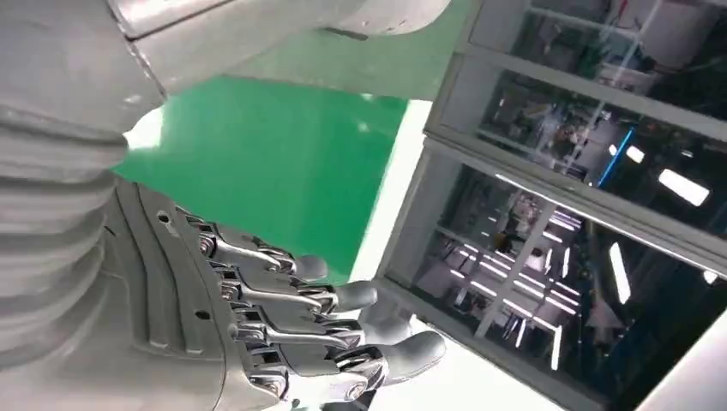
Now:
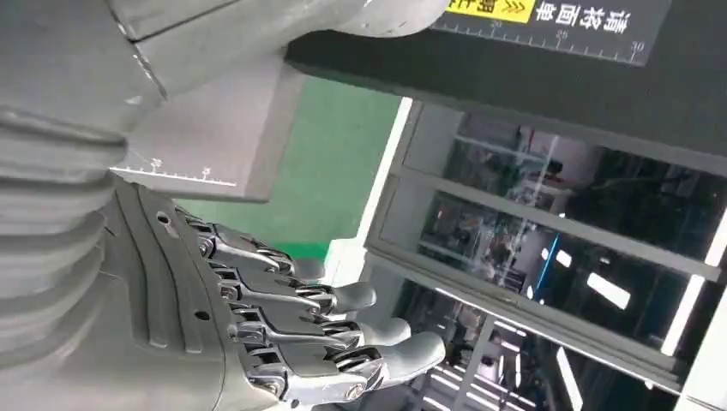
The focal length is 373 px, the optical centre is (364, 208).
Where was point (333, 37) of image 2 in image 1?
out of view
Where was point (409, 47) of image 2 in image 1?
out of view
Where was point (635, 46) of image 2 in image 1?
out of view
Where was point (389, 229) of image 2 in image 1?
[447, 116]
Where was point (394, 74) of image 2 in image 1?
out of view
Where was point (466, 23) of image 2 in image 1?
out of view
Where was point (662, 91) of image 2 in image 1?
out of view
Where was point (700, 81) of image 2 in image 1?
out of view
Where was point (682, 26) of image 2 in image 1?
out of view
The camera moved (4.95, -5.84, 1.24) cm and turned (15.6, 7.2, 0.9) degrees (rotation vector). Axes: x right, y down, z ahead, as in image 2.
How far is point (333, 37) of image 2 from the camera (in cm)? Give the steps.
In image 1: out of view, so can't triangulate
Depth ≈ 32.6 cm
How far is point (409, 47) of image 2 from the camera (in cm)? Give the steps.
In image 1: out of view, so can't triangulate
Depth ≈ 29.9 cm
